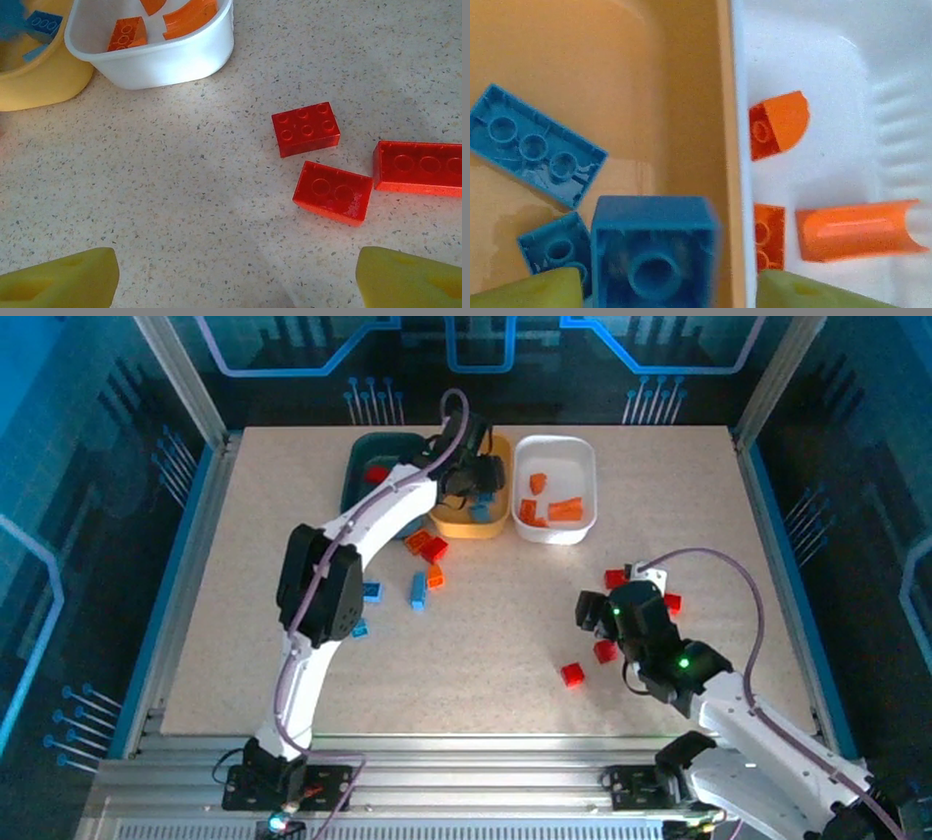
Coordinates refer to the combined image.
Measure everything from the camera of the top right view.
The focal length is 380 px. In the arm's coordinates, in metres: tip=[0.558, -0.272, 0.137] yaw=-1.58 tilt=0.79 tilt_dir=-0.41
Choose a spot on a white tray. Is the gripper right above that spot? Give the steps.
White tray: pixel (900, 61)
Where the gripper would land: (668, 289)
Error right in the picture: about 0.203 m
Error up in the picture: about 0.133 m
Picture right, in the arm's axes = (cos(yaw), sin(yaw)) = (cos(-1.58), sin(-1.58)) = (-0.009, -1.000)
Picture up, in the arm's axes = (-sin(yaw), cos(yaw)) = (1.000, -0.009)
Move = error right * picture right + error up * picture up = 0.203 * (-0.009, -1.000) + 0.133 * (1.000, -0.009) = (0.131, -0.204) m
Goal = tip + move = (0.558, -0.272) + (0.131, -0.204) = (0.689, -0.476) m
Length of the move = sqrt(0.131^2 + (-0.204)^2) = 0.242 m
Lined up (within 0.02 m)? 0.242 >= 0.02, so no
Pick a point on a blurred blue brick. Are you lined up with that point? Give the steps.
Blurred blue brick: pixel (648, 237)
Where the gripper would land: (668, 289)
Error right in the picture: about -0.008 m
Error up in the picture: about 0.012 m
Picture right, in the arm's axes = (cos(yaw), sin(yaw)) = (cos(-1.58), sin(-1.58)) = (-0.009, -1.000)
Picture up, in the arm's axes = (-sin(yaw), cos(yaw)) = (1.000, -0.009)
Move = error right * picture right + error up * picture up = -0.008 * (-0.009, -1.000) + 0.012 * (1.000, -0.009) = (0.012, 0.008) m
Goal = tip + move = (0.558, -0.272) + (0.012, 0.008) = (0.570, -0.264) m
Length of the move = sqrt(0.012^2 + 0.008^2) = 0.014 m
Lined up (within 0.02 m)? 0.014 < 0.02, so yes
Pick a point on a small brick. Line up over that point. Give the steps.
Small brick: pixel (553, 245)
Where the gripper would land: (668, 289)
Error right in the picture: about -0.020 m
Error up in the picture: about 0.009 m
Picture right, in the arm's axes = (cos(yaw), sin(yaw)) = (cos(-1.58), sin(-1.58)) = (-0.009, -1.000)
Picture up, in the arm's axes = (-sin(yaw), cos(yaw)) = (1.000, -0.009)
Move = error right * picture right + error up * picture up = -0.020 * (-0.009, -1.000) + 0.009 * (1.000, -0.009) = (0.009, 0.020) m
Goal = tip + move = (0.558, -0.272) + (0.009, 0.020) = (0.567, -0.252) m
Length of the move = sqrt(0.009^2 + 0.020^2) = 0.022 m
Lined up before the move (within 0.02 m)? 0.022 >= 0.02, so no
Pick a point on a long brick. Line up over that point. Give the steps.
Long brick: pixel (531, 146)
Where the gripper would land: (668, 289)
Error right in the picture: about -0.034 m
Error up in the picture: about 0.055 m
Picture right, in the arm's axes = (cos(yaw), sin(yaw)) = (cos(-1.58), sin(-1.58)) = (-0.009, -1.000)
Picture up, in the arm's axes = (-sin(yaw), cos(yaw)) = (1.000, -0.009)
Move = error right * picture right + error up * picture up = -0.034 * (-0.009, -1.000) + 0.055 * (1.000, -0.009) = (0.055, 0.034) m
Goal = tip + move = (0.558, -0.272) + (0.055, 0.034) = (0.613, -0.238) m
Length of the move = sqrt(0.055^2 + 0.034^2) = 0.065 m
Lined up before the move (within 0.02 m)? 0.065 >= 0.02, so no
